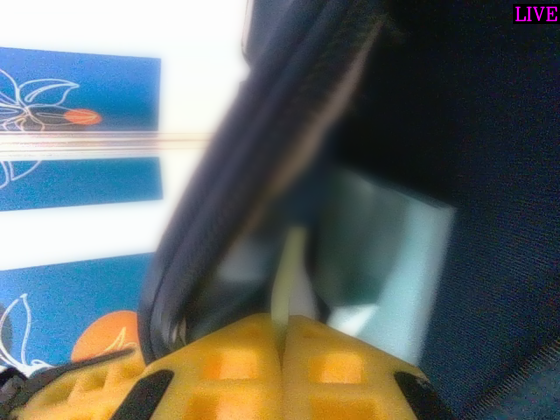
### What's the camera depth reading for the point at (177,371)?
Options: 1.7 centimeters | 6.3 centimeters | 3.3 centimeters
6.3 centimeters

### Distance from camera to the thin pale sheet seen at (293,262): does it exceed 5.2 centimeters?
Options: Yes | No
Yes

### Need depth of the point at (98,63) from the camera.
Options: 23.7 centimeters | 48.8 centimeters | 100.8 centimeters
48.8 centimeters

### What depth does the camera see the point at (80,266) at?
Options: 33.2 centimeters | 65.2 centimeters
65.2 centimeters

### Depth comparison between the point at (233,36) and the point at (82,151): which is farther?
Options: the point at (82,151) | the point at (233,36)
the point at (82,151)

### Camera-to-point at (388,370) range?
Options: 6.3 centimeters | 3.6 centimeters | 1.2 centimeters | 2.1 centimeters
6.3 centimeters

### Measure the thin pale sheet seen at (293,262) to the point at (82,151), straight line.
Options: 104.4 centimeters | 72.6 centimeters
72.6 centimeters

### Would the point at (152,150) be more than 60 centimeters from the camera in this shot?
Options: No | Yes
Yes

